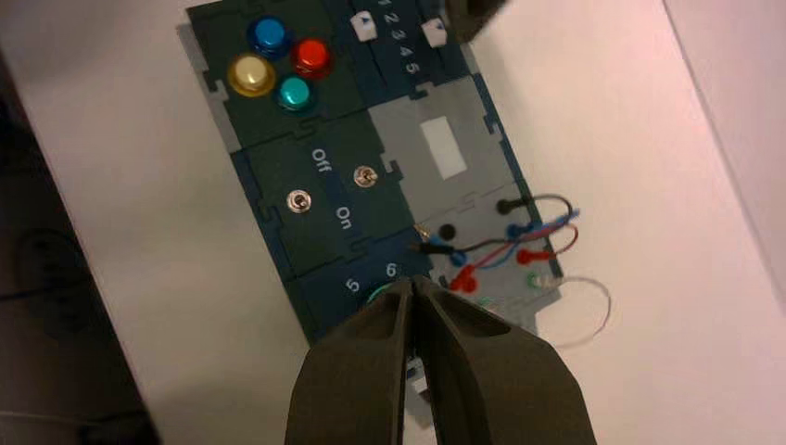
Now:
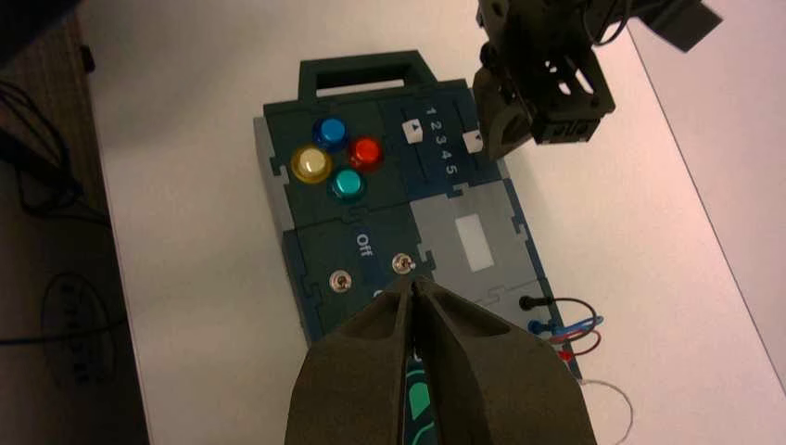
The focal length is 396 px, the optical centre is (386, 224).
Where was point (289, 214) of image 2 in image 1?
[234, 134]
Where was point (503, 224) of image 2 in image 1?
[475, 125]
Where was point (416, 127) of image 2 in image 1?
[367, 20]
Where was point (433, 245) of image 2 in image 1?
[397, 154]
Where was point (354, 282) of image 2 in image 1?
[314, 200]
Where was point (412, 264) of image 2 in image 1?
[375, 175]
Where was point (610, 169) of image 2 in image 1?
[597, 58]
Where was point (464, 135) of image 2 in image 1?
[424, 26]
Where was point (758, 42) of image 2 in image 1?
out of view
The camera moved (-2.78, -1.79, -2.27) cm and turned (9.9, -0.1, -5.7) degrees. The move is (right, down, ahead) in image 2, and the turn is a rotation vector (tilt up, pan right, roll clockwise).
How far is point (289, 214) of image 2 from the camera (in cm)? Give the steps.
Same point in image 1: (234, 134)
Lens distortion: small
Corrected for the turn = (234, 134) rotated by (-9.9, 0.1, 5.7) degrees = (245, 190)
Disparity in x = 245 − 289 = -44 px
Pixels from centre = 245 − 386 = -141 px
Depth = (focal length × move right − pixels from centre × move ahead) ÷ disparity = (396 × (-2.78) − (-141) × (-2.27)) ÷ (-44) = (-1100.88 − 320.07) ÷ (-44) = -1420.95 ÷ (-44) = 32.3 cm
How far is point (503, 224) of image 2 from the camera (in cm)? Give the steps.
Same point in image 1: (475, 125)
Lens distortion: small
Corrected for the turn = (475, 125) rotated by (-9.9, 0.1, 5.7) degrees = (479, 204)
Disparity in x = 479 − 503 = -24 px
Pixels from centre = 479 − 386 = 93 px
Depth = (focal length × move right − pixels from centre × move ahead) ÷ disparity = (396 × (-2.78) − 93 × (-2.27)) ÷ (-24) = (-1100.88 − (-211.11)) ÷ (-24) = -889.77 ÷ (-24) = 37.1 cm
